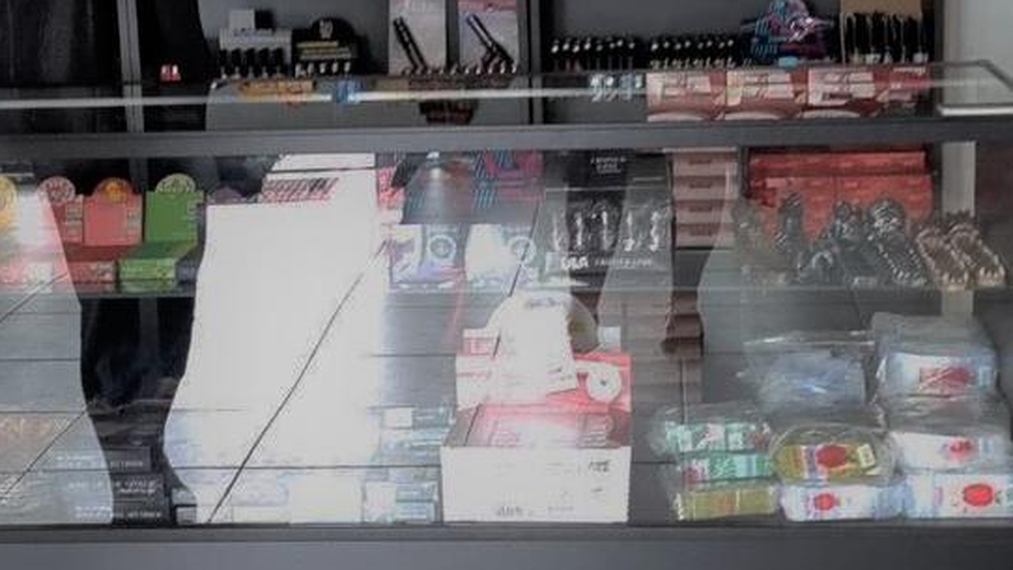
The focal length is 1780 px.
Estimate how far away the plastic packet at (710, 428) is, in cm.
227.0
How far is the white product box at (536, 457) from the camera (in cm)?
222.7
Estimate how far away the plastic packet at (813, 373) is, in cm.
232.8
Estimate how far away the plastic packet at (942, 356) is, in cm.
230.7
